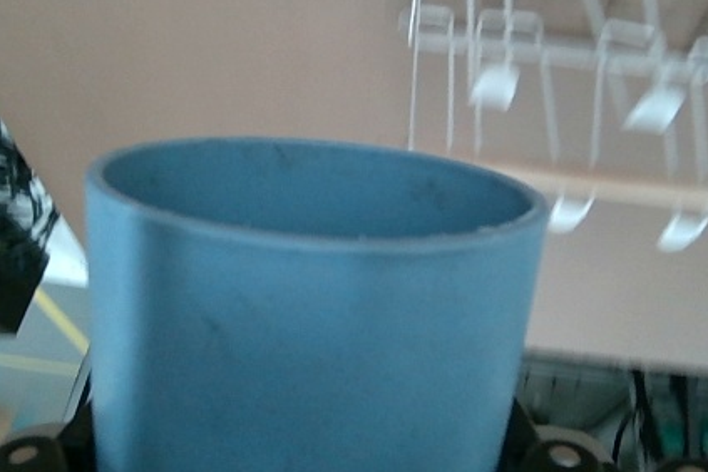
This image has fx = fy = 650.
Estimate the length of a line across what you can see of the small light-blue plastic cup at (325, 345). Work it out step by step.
Actual size ≈ 6.5 cm
Edge pixels: (92, 345), (521, 345)
Size in pixels = 521 − 92 = 429 px
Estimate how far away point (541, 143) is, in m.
0.59
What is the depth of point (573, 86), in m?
0.53
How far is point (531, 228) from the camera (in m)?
0.09
